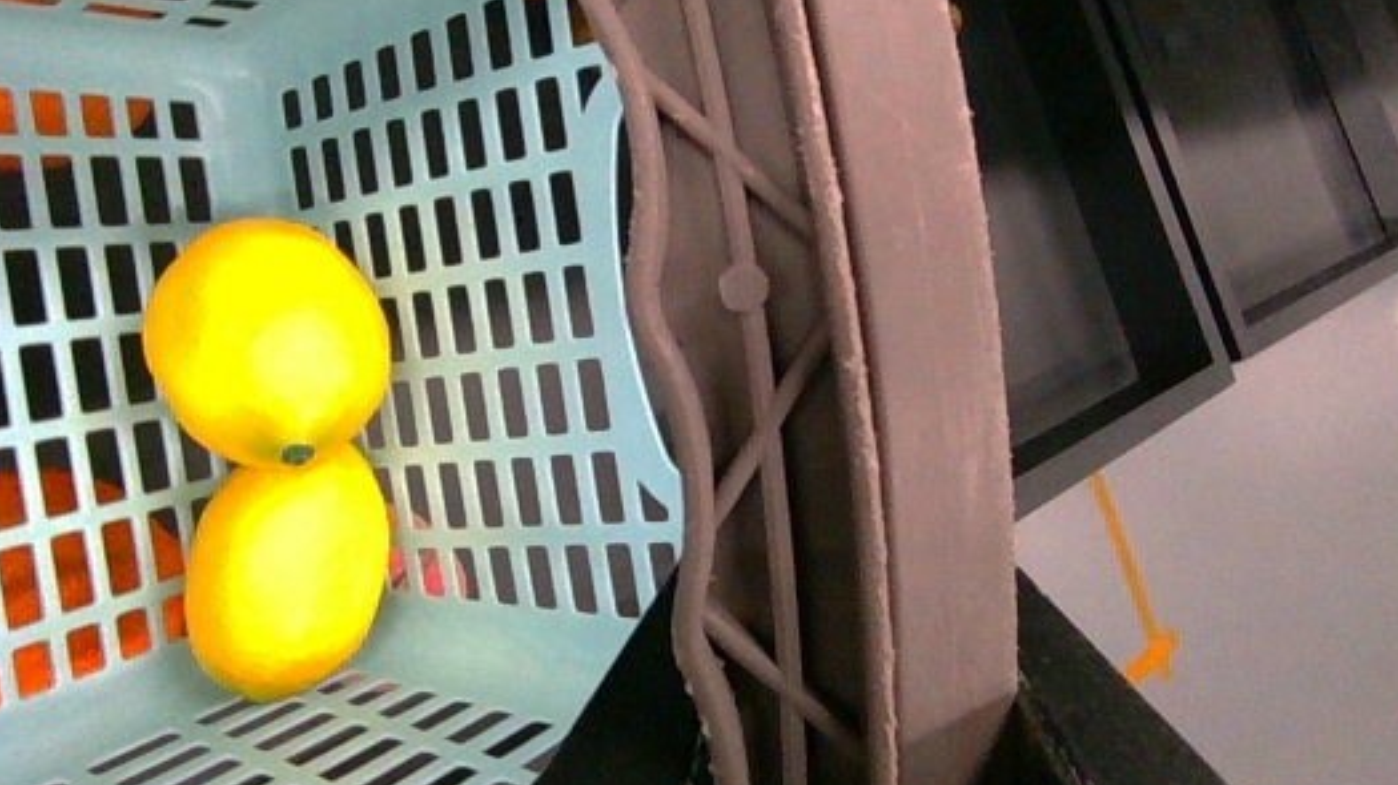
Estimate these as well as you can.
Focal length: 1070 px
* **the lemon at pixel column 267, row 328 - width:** 5.9 cm
